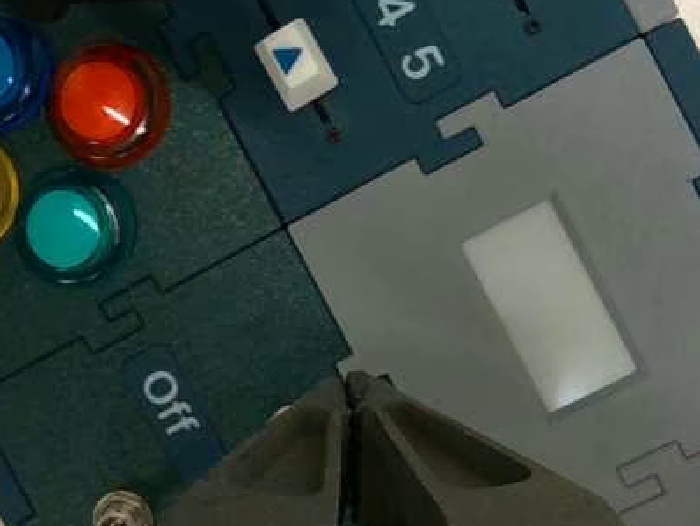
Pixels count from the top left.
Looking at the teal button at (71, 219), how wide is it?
~22mm
